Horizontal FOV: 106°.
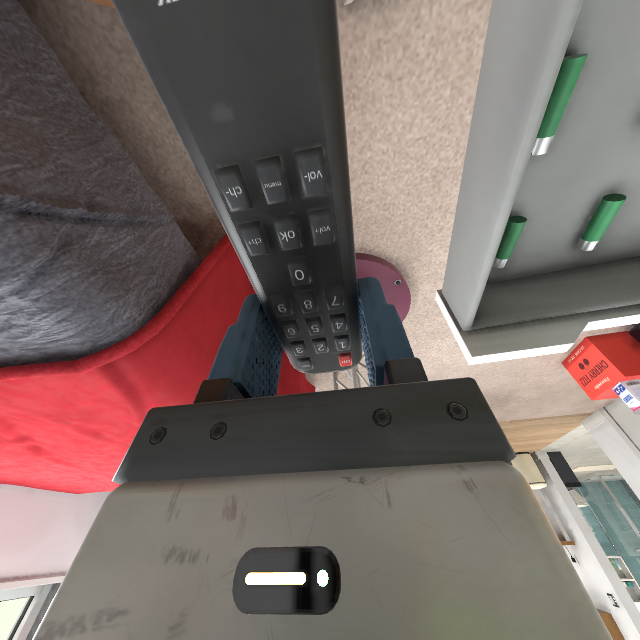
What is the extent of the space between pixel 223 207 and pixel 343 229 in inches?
1.57

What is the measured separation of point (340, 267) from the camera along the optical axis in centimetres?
9.4

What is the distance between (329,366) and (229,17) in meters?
0.136

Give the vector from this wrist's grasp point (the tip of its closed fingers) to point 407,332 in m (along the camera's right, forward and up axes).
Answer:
(0.467, 1.140, -0.070)

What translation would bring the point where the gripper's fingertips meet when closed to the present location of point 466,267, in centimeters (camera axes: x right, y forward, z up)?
(13.7, 8.9, 4.5)

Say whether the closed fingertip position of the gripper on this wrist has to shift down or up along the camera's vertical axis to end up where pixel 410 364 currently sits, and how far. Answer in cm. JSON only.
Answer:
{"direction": "down", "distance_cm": 1.8}

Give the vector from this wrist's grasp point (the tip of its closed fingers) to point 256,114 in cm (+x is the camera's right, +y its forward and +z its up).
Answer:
(-1.4, -7.2, 4.7)

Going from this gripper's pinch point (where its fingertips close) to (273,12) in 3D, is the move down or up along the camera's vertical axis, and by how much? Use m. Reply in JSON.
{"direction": "up", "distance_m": 0.058}

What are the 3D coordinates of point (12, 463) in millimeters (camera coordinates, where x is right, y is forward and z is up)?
(-1186, 923, -554)

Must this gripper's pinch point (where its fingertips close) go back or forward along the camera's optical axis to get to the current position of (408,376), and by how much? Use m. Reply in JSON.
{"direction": "back", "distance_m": 0.060}

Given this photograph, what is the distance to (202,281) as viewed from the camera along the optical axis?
23.99 inches

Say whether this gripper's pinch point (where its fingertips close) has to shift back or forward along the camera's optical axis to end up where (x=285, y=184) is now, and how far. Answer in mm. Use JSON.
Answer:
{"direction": "back", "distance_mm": 60}

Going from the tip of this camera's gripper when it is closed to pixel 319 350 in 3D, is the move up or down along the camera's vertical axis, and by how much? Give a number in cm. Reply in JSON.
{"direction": "down", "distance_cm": 2.1}

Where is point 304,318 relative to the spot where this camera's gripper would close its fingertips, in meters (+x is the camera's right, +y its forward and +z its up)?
(-0.005, -0.016, -0.003)

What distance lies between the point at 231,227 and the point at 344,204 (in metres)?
0.039

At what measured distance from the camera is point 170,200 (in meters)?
0.759

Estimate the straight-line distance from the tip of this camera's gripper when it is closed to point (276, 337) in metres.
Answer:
0.026

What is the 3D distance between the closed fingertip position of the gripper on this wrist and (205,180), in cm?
7.8

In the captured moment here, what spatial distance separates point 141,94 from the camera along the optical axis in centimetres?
57.9

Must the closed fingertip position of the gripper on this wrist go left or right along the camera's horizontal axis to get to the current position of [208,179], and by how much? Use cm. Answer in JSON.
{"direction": "left", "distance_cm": 3.1}
